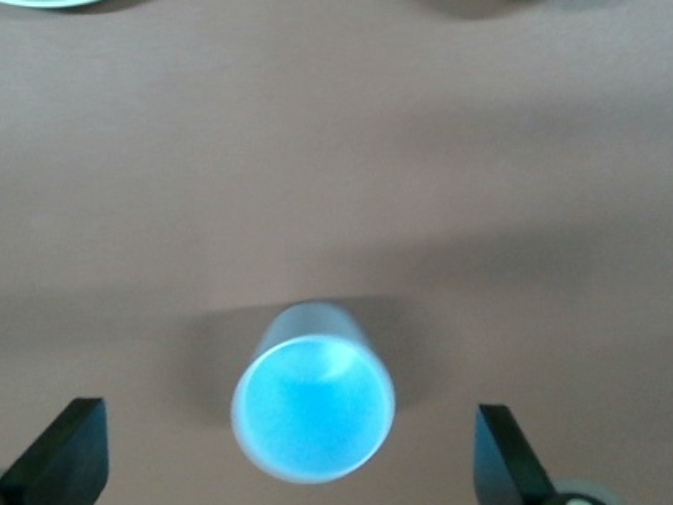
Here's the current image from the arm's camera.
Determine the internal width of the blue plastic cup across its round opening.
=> Approximately 73 mm.
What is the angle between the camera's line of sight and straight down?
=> Approximately 15 deg.
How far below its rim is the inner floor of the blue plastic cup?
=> Approximately 78 mm.
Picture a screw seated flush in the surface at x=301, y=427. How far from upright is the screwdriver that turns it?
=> Approximately 82 deg.
